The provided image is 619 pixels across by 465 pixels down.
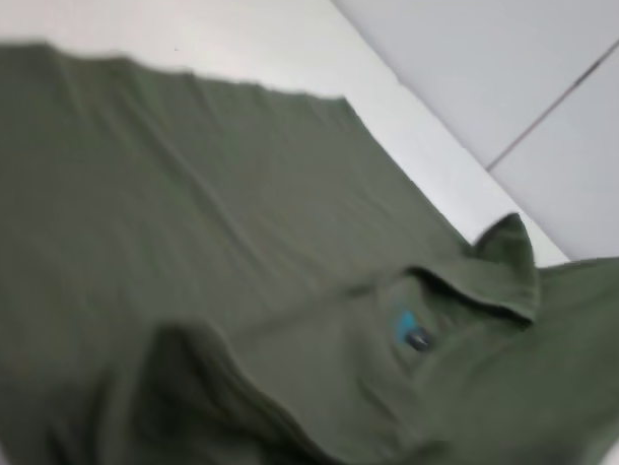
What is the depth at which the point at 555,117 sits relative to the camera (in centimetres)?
86.9

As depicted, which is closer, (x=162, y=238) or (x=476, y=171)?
(x=162, y=238)

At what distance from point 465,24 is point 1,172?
0.784m

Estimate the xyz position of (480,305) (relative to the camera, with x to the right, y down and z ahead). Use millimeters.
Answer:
(144, 61, 524)

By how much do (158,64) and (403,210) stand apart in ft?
0.843

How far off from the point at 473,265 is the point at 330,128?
0.617 ft

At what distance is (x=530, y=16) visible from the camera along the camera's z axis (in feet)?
2.869

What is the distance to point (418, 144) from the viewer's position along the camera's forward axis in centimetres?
78.9

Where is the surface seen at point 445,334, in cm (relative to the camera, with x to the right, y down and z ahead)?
(10.4, 7.8, 47.5)

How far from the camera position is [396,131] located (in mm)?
769

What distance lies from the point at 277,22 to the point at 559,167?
0.435m

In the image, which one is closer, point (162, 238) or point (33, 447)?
point (33, 447)

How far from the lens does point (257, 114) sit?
52.9 cm

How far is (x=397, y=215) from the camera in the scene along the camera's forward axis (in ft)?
1.831

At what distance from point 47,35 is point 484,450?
39.1cm

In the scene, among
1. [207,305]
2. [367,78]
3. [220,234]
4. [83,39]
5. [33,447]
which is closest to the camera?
[33,447]

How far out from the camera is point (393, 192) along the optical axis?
1.932 ft

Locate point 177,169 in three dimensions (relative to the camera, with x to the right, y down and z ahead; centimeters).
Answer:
(-8.5, -4.1, 39.6)

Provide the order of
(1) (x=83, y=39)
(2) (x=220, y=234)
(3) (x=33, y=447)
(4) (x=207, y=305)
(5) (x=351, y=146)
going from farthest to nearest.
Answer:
(5) (x=351, y=146), (1) (x=83, y=39), (2) (x=220, y=234), (4) (x=207, y=305), (3) (x=33, y=447)

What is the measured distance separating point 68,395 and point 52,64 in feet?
0.767

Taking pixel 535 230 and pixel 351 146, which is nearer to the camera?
pixel 351 146

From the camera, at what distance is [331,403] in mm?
339

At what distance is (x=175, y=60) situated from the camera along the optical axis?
50.4 cm
